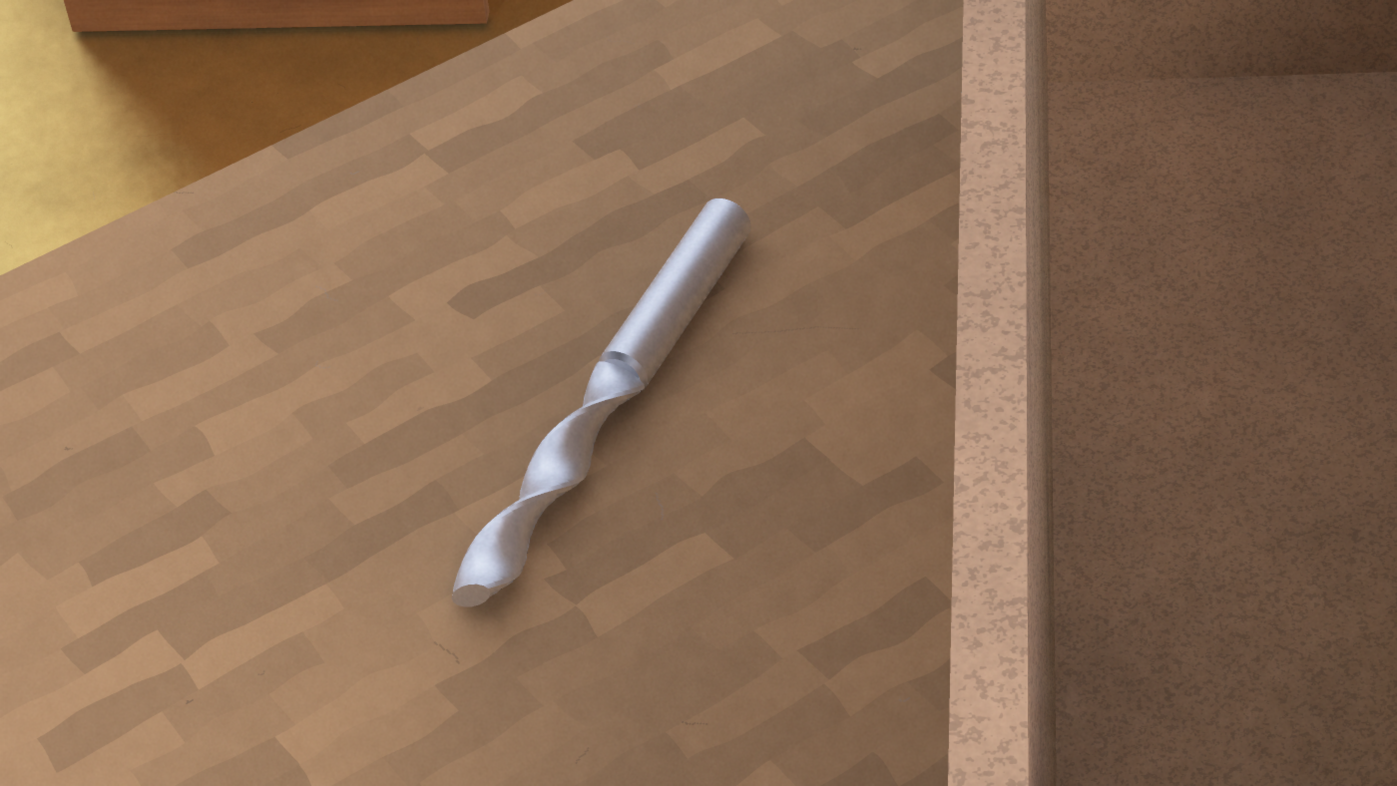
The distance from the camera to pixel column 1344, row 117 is 67 cm.
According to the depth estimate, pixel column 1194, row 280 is 63 cm from the camera.
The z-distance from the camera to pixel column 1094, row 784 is 54 cm.
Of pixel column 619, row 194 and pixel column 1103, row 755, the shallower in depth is pixel column 1103, row 755.
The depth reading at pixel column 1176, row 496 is 59 cm.
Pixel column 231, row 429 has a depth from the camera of 63 cm.
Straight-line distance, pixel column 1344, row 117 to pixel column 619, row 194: 15 cm.
